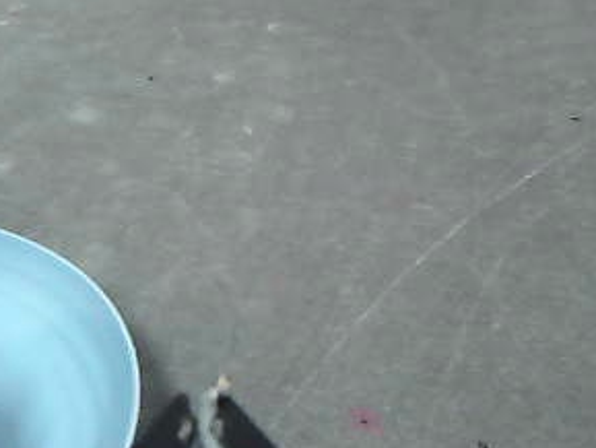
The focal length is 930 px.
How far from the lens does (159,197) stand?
409 millimetres

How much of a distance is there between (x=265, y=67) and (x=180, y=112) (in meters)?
0.076

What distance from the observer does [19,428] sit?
286 mm

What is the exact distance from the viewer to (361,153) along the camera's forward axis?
45.5 cm

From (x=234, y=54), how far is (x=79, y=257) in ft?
0.710

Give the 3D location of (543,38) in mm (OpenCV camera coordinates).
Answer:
(149, -114, 593)

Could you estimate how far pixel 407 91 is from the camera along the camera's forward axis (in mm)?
518

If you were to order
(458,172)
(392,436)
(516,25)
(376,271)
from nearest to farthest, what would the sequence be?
(392,436), (376,271), (458,172), (516,25)

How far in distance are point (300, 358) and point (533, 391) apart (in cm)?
7.9

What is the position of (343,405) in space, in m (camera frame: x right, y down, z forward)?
(0.015, 0.060, 0.310)

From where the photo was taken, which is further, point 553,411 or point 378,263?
point 378,263

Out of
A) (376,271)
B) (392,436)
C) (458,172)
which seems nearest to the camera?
(392,436)

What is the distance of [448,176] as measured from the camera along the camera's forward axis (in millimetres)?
440

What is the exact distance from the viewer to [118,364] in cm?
28.7

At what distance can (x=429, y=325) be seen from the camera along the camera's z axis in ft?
1.144

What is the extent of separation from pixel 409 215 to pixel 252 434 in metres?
0.302

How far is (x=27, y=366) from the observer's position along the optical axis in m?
0.305

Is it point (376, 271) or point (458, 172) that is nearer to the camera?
point (376, 271)

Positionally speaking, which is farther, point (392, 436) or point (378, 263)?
point (378, 263)

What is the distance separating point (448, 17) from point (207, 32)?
6.20 inches

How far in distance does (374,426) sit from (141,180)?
0.570 feet

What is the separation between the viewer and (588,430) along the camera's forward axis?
1.016ft

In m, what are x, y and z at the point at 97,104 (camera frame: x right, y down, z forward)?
(-0.105, -0.063, 0.480)
